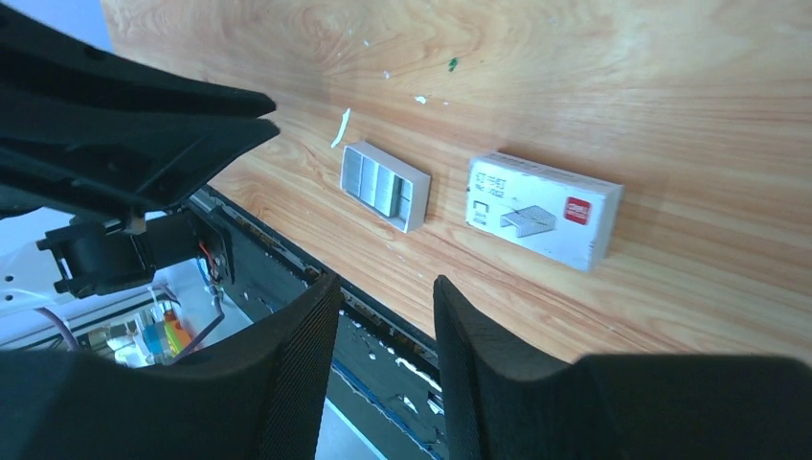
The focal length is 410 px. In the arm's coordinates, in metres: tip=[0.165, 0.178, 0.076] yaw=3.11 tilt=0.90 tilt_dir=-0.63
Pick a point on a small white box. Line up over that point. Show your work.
Small white box: pixel (542, 206)
Spot straight below the gripper: (492, 230)
Offset right in the picture ~ 0.031 m
Offset up in the picture ~ 0.025 m
Picture right, in the arm's axes = (cos(yaw), sin(yaw)) = (cos(3.11), sin(3.11)) = (-1.000, 0.032)
Picture up, in the arm's axes = (-sin(yaw), cos(yaw)) = (-0.032, -1.000)
Move = offset right * picture right + offset up * picture up = 0.031 * (-1.000, 0.032) + 0.025 * (-0.032, -1.000) = (-0.032, -0.024) m
Goal = tip + move = (0.165, 0.178) + (-0.032, -0.024) = (0.133, 0.154) m
Distance to move = sqrt((-0.032)**2 + (-0.024)**2) = 0.040 m
Lined up before moving (within 0.02 m)? 0.040 >= 0.02, so no
